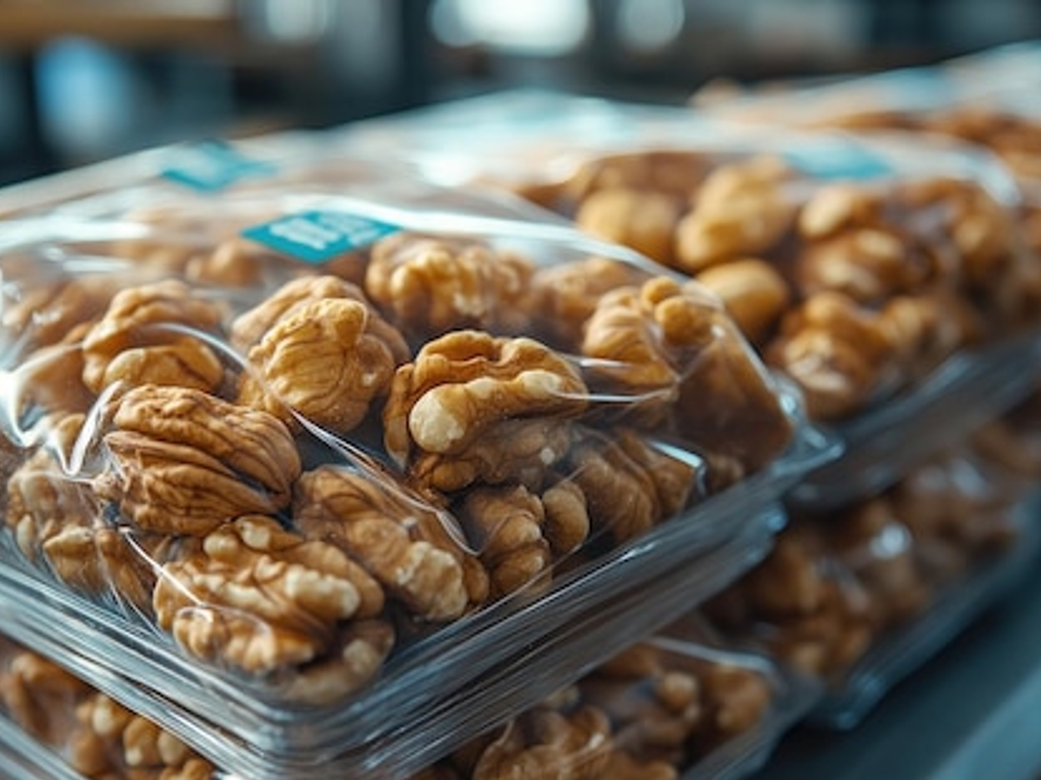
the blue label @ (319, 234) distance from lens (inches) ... 14.4
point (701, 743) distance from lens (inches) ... 14.5
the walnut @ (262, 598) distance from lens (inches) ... 11.8
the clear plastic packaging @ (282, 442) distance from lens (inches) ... 12.4
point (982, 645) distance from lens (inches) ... 16.8
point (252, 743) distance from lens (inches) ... 12.1
